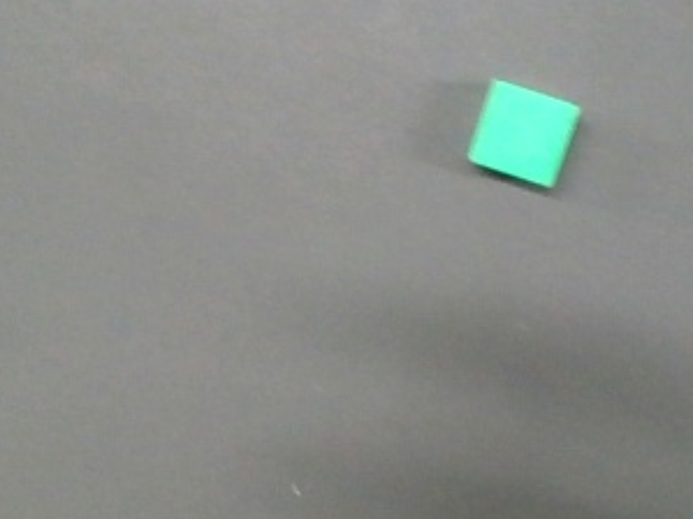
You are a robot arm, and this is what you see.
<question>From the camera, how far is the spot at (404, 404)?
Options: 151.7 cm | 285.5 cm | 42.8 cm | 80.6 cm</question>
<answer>42.8 cm</answer>
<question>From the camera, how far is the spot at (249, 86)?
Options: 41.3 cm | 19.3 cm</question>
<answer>41.3 cm</answer>
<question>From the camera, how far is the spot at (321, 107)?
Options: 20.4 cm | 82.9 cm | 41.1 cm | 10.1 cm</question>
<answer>41.1 cm</answer>
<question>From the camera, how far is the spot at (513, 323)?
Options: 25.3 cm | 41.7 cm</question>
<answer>41.7 cm</answer>
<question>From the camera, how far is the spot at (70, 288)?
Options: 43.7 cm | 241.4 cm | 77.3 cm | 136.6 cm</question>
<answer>43.7 cm</answer>
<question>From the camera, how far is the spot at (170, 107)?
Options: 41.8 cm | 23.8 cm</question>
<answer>41.8 cm</answer>
